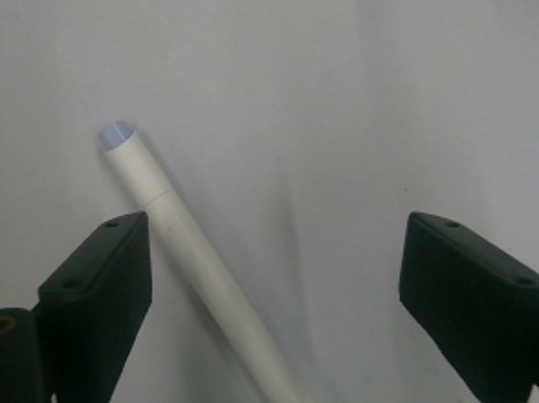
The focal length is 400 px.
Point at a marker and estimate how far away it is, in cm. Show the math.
Pixel: (173, 226)
Opposite edges: (198, 293), (228, 273)
Size in the image = √((228 - 198)² + (293 - 273)²) = 36 px
Actual size ≈ 1.2 cm
Distance from the camera = focal length · actual size / size in the image = 400 · 1.2 / 36 = 13.3 cm
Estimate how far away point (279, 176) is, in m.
0.14
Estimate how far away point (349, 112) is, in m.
0.15
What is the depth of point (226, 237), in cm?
14.1
